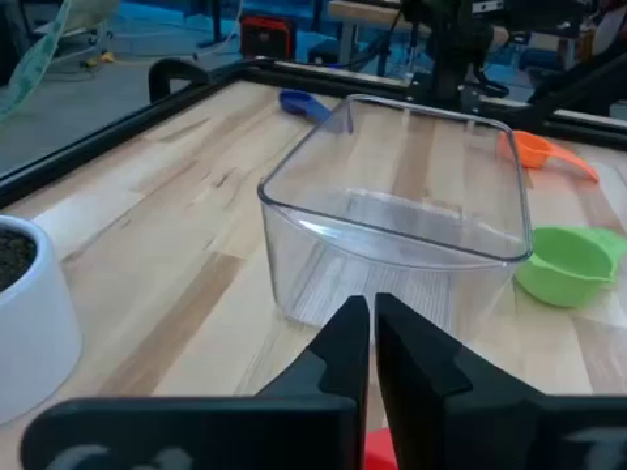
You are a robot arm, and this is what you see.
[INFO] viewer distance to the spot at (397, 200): 453 millimeters
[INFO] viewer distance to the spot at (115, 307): 303 millimeters
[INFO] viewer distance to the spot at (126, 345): 277 millimeters
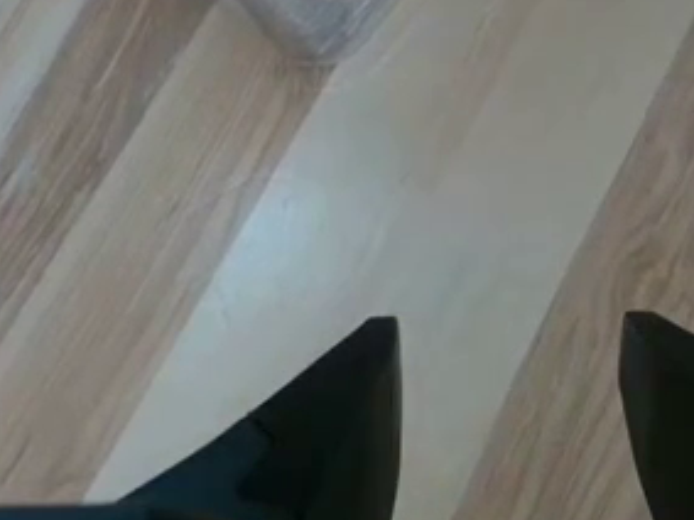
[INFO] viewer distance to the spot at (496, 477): 214 millimeters
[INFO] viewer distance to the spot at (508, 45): 231 millimeters
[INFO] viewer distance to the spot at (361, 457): 77 millimeters
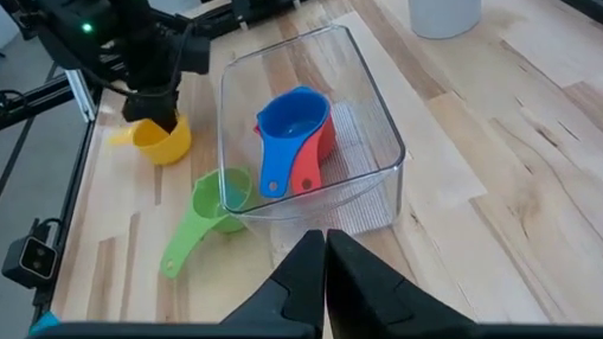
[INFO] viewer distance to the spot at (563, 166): 366 millimeters
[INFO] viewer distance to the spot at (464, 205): 367 millimeters
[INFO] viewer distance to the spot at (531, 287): 305 millimeters
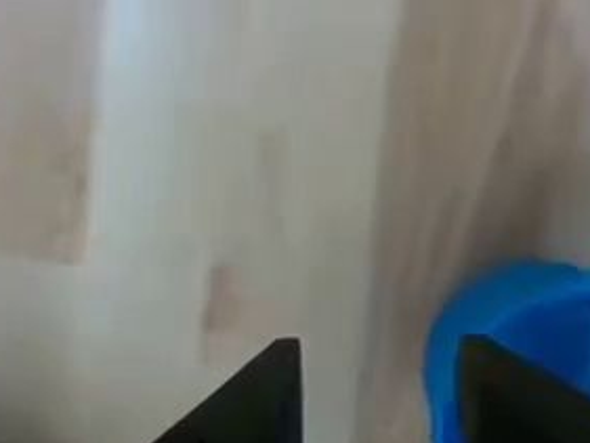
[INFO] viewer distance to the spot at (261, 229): 228 millimeters
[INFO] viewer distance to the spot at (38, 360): 237 millimeters
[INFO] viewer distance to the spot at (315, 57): 215 millimeters
